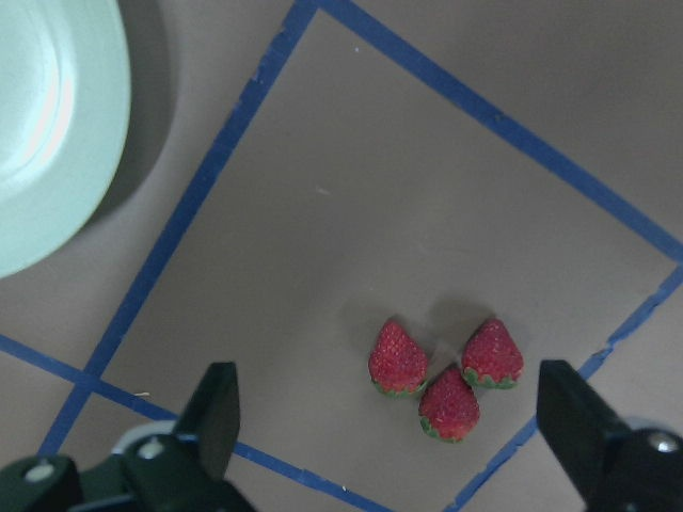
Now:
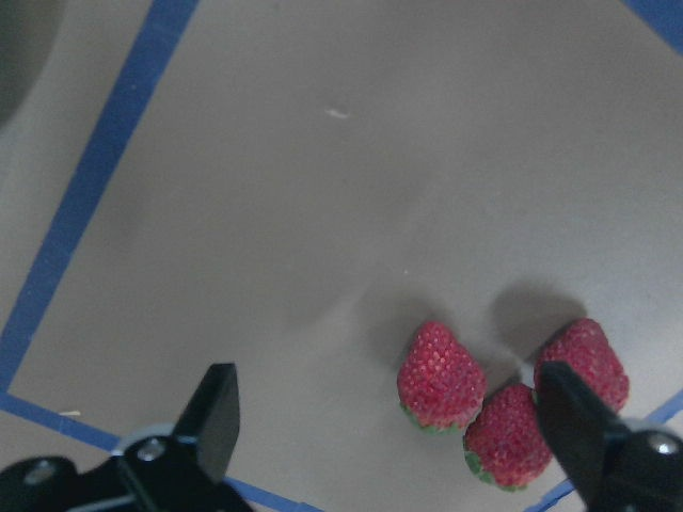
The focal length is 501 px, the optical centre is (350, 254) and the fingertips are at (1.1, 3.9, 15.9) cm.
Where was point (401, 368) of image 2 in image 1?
[370, 354]
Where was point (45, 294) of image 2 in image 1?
[135, 307]
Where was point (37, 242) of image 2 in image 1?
[136, 271]
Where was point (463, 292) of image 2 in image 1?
[410, 302]
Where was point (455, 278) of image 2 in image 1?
[404, 293]
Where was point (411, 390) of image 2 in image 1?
[376, 366]
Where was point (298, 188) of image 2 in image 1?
[300, 235]
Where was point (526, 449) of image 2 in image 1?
[458, 409]
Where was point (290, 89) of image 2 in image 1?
[296, 177]
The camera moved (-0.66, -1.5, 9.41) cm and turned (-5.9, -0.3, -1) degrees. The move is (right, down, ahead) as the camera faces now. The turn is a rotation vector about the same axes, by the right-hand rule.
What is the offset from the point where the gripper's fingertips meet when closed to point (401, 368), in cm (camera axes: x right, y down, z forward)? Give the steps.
Match in image 1: (370, 354)
Lens distortion: small
With the camera's turn undone = (370, 354) rotated by (5.9, 0.3, 1) degrees = (371, 302)
Shift in y = 302 − 368 = -66 px
Pixels from centre = 302 − 254 = 48 px
Depth = (focal length × move down − pixels from centre × move ahead) ÷ shift = (501 × (-1.5) − 48 × 9.41) ÷ (-66) = (-751.5 − 451.68) ÷ (-66) = -1203.18 ÷ (-66) = 18.2 cm
Right of the camera = (x − centre x) × depth ÷ focal length = (401 − 350) × 18.2 ÷ 501 = 1.9 cm
Down from the camera = (y − centre y) × depth ÷ focal length = (368 − 254) × 18.2 ÷ 501 = 4.1 cm
From the fingertips = (right, down, depth) − fingertips = (1.9, 4.1, 18.2) − (1.1, 3.9, 15.9) = (0.8, 0.2, 2.3) cm
Between the fingers? no
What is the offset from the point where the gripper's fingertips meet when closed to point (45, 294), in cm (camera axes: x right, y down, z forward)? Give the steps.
Match in image 1: (135, 307)
Lens distortion: small
With the camera's turn undone = (135, 307) rotated by (5.9, 0.3, 1) degrees = (139, 251)
Shift in x = 139 − 45 = 94 px
Pixels from centre = 139 − 350 = -211 px
Depth = (focal length × move right − pixels from centre × move ahead) ÷ shift = (501 × (-0.66) − (-211) × 9.41) ÷ 94 = (-330.66 − (-1985.51)) ÷ 94 = 1654.85 ÷ 94 = 17.6 cm
Right of the camera = (x − centre x) × depth ÷ focal length = (45 − 350) × 17.6 ÷ 501 = -10.7 cm
Down from the camera = (y − centre y) × depth ÷ focal length = (294 − 254) × 17.6 ÷ 501 = 1.4 cm
From the fingertips = (right, down, depth) − fingertips = (-10.7, 1.4, 17.6) − (1.1, 3.9, 15.9) = (-11.8, -2.5, 1.7) cm
Between the fingers? no
